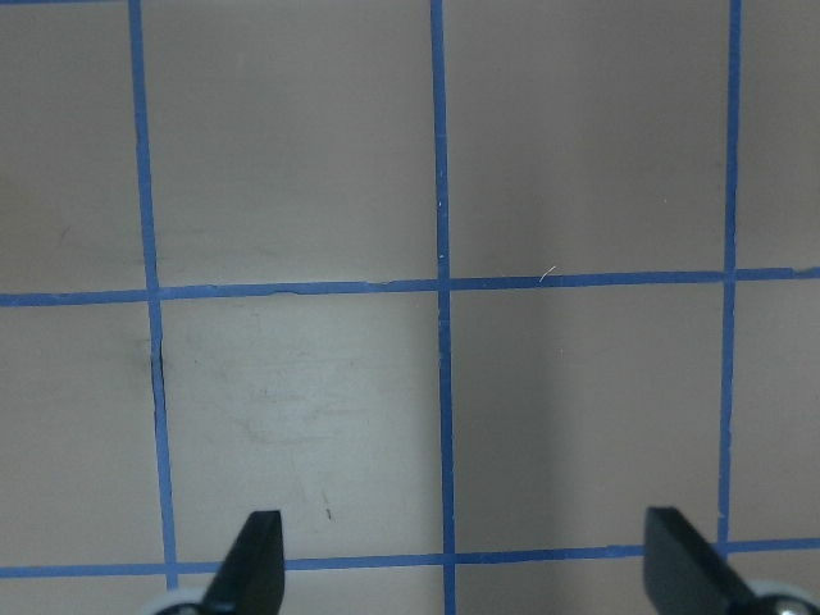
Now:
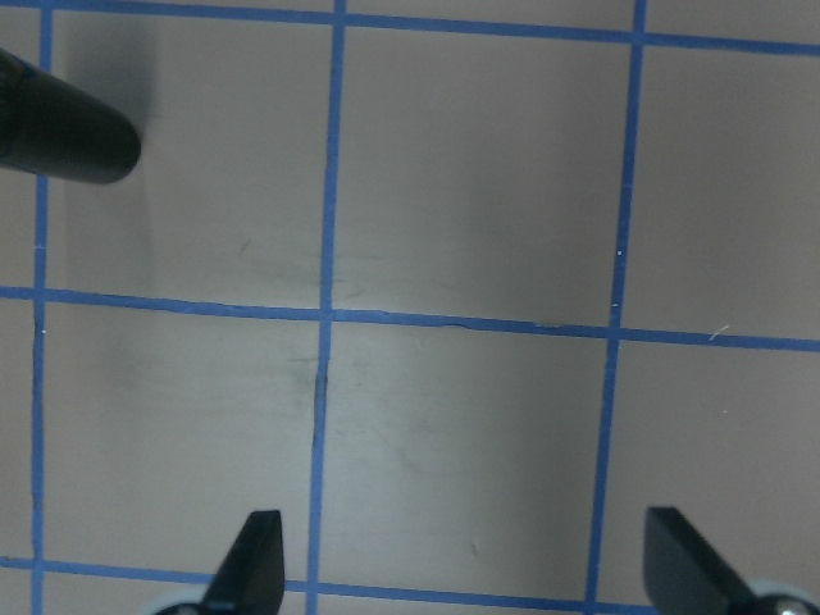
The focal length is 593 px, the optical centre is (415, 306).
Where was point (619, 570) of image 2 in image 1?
[476, 520]
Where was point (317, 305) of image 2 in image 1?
[143, 285]
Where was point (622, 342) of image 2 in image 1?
[452, 293]
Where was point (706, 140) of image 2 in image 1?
[512, 84]
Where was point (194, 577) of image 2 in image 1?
[58, 570]
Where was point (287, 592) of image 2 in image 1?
[148, 576]
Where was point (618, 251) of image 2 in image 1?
[438, 202]
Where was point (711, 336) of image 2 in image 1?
[540, 278]
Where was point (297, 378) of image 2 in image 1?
[132, 360]
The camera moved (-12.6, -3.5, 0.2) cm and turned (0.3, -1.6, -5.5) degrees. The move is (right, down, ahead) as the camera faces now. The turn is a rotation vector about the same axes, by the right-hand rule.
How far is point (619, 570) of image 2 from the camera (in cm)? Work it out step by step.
Same point in image 1: (476, 520)
Lens distortion: small
Corrected for the turn = (476, 520) rotated by (-0.3, 1.6, 5.5) degrees = (472, 530)
Shift in x = 472 − 619 = -147 px
Pixels from centre = 472 − 415 = 57 px
Depth = (focal length × move right − pixels from centre × move ahead) ÷ shift = (593 × (-12.6) − 57 × 0.2) ÷ (-147) = (-7471.8 − 11.4) ÷ (-147) = -7483.2 ÷ (-147) = 50.9 cm
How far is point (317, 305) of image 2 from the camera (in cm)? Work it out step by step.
Same point in image 1: (143, 285)
Lens distortion: small
Corrected for the turn = (143, 285) rotated by (-0.3, 1.6, 5.5) degrees = (166, 263)
Shift in x = 166 − 317 = -151 px
Pixels from centre = 166 − 415 = -249 px
Depth = (focal length × move right − pixels from centre × move ahead) ÷ shift = (593 × (-12.6) − (-249) × 0.2) ÷ (-151) = (-7471.8 − (-49.8)) ÷ (-151) = -7422 ÷ (-151) = 49.2 cm
